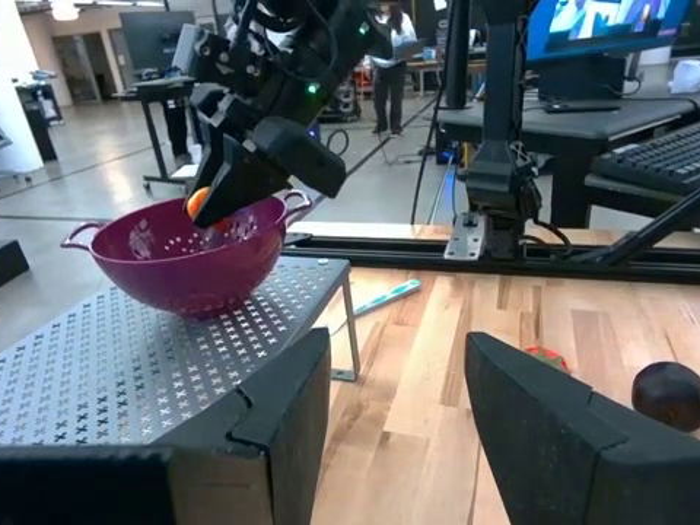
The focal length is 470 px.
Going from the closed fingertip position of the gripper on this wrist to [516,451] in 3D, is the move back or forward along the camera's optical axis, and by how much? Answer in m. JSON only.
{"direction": "back", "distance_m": 0.030}

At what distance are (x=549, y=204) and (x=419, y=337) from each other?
538 millimetres

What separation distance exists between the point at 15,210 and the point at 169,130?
156.1cm

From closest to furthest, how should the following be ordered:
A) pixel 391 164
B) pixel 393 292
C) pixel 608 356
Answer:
1. pixel 608 356
2. pixel 393 292
3. pixel 391 164

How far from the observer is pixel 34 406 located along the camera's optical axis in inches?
11.65

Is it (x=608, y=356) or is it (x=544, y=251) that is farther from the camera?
(x=544, y=251)

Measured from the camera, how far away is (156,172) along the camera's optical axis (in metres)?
4.431

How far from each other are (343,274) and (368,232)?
0.407m

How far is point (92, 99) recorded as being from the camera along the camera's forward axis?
572.3 centimetres

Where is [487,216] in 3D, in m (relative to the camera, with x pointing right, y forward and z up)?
(0.197, 0.672, 0.065)

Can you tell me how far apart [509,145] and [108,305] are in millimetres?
497

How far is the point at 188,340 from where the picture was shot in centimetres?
34.9

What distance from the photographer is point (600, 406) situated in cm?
6.9

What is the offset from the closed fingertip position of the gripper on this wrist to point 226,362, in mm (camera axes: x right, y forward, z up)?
(-95, 211, -48)

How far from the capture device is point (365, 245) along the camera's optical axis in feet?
2.542

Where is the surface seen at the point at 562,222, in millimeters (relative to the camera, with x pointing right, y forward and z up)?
(411, 907, 78)

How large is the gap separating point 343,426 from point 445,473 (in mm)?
104

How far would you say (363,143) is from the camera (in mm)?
4580

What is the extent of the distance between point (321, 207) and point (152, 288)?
2.993 m

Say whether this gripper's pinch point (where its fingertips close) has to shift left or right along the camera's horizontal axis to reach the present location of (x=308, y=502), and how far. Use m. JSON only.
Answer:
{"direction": "left", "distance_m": 0.019}

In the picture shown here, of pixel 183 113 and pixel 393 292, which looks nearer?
pixel 393 292

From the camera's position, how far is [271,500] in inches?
2.36

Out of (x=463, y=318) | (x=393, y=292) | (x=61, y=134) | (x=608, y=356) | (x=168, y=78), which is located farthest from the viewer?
(x=61, y=134)

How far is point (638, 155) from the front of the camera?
78.5cm

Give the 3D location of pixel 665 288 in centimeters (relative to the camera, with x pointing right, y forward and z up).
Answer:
(40.3, 59.3, -3.3)

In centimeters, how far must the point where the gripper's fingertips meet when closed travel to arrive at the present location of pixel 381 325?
47.9

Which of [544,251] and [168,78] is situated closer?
[544,251]
